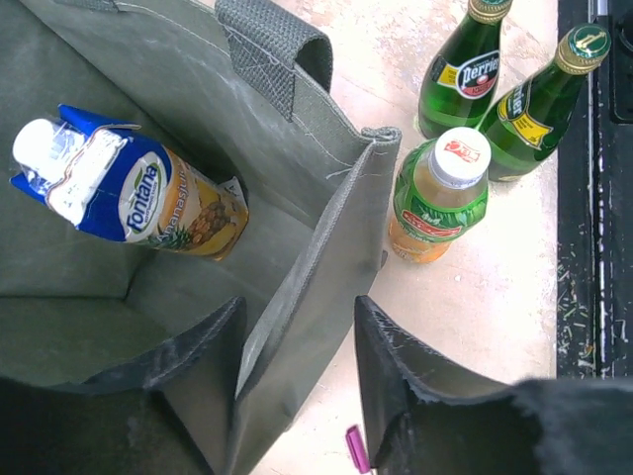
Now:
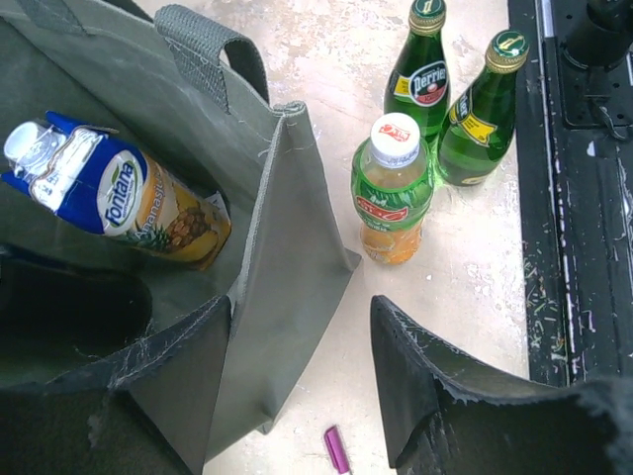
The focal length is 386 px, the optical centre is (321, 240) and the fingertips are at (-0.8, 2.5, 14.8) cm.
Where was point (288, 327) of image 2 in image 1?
[316, 332]
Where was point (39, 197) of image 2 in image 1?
[57, 209]
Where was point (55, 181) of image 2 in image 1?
[75, 192]
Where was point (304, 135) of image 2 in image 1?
[385, 162]
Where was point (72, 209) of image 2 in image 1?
[94, 221]
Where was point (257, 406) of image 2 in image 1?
[280, 407]
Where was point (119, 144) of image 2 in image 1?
[143, 146]
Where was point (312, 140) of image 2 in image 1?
[391, 167]
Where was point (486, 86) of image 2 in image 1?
[548, 85]
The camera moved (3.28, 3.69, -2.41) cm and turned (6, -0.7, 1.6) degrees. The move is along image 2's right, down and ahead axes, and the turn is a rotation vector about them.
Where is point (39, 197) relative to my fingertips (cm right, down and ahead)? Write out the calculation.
Match in image 1: (57, 209)
Lens distortion: small
With the camera's turn undone = (57, 209) rotated by (-6, 0.7, -1.6) degrees = (64, 257)
Parallax in y = 257 - 197 = 60 px
Pixels from centre = 257 - 240 = 17 px
Depth = (focal length * move down - pixels from centre * move ahead) / parallax = (386 * 3.69 - 17 * (-2.41)) / 60 = (1424.34 - (-40.97)) / 60 = 1465.31 / 60 = 24.4 cm
Right of the camera: about -18.2 cm
Down from the camera: about -2.8 cm
From the fingertips = (right, down, depth) - fingertips = (-18.2, -2.8, 24.4) - (-0.8, 2.5, 14.8) = (-17.4, -5.3, 9.6) cm
Would closing now pinch that exact spot? no
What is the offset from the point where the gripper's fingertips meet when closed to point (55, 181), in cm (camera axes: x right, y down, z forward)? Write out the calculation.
Match in image 1: (75, 192)
Lens distortion: small
With the camera's turn undone = (75, 192) rotated by (-6, 0.7, -1.6) degrees = (82, 240)
Parallax in y = 240 - 181 = 59 px
Pixels from centre = 240 - 240 = 0 px
Depth = (focal length * move down - pixels from centre * move ahead) / parallax = (386 * 3.69 - 0 * (-2.41)) / 59 = (1424.34 - 0) / 59 = 1424.34 / 59 = 24.1 cm
Right of the camera: about -16.8 cm
Down from the camera: about -3.8 cm
From the fingertips = (right, down, depth) - fingertips = (-16.8, -3.8, 24.1) - (-0.8, 2.5, 14.8) = (-16.0, -6.3, 9.3) cm
Would closing now pinch that exact spot? no
